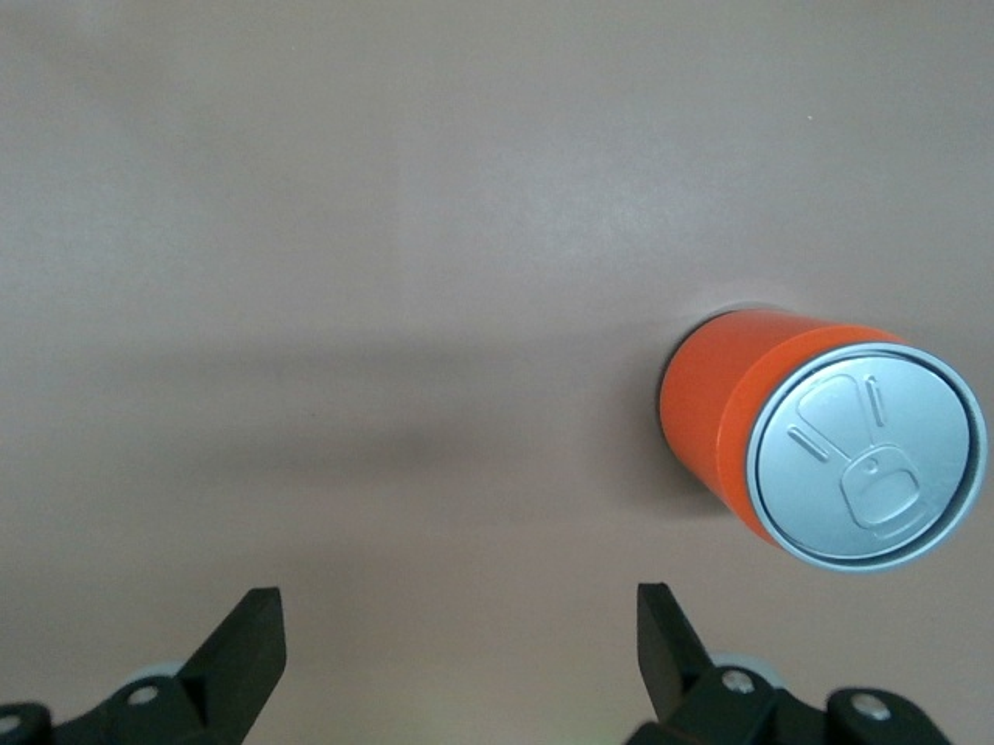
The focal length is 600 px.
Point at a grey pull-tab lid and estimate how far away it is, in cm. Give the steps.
Pixel: (867, 446)
Edge pixels: (867, 343), (867, 570)
Span in pixels = 570 - 343 = 227 px
Real span ~ 16.2 cm
Depth = focal length * real span / span in pixels = 600 * 16.2 / 227 = 42.8 cm
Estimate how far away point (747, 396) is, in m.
0.428
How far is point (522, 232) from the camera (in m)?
0.585
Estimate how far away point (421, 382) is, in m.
0.611
